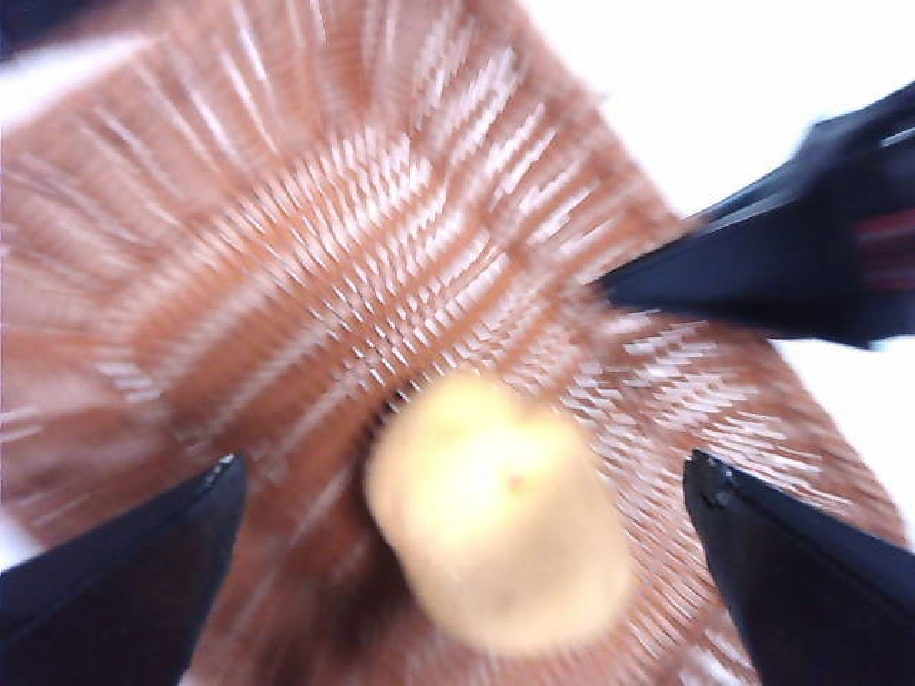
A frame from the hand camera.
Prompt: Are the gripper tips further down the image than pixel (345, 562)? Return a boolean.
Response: False

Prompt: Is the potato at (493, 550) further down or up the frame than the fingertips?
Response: Down

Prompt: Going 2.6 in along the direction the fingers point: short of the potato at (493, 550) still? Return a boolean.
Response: False

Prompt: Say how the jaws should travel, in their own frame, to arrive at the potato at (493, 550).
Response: 0.3 in right, 1.6 in down, 1.1 in forward

